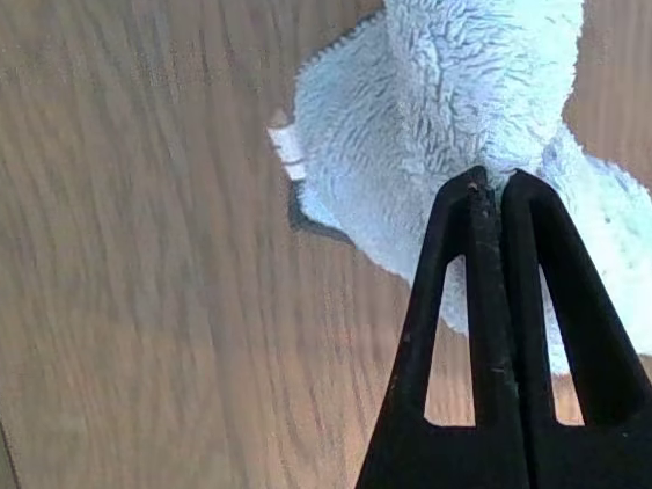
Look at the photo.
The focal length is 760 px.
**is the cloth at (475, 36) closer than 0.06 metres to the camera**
No

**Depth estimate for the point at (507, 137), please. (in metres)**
Roughly 0.126 metres.

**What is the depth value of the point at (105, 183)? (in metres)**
About 0.356 metres from the camera.

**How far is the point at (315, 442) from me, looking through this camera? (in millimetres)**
About 407 millimetres from the camera.

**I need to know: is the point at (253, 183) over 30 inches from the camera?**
No

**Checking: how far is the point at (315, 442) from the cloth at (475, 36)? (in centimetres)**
Roughly 31.4 centimetres in a straight line.

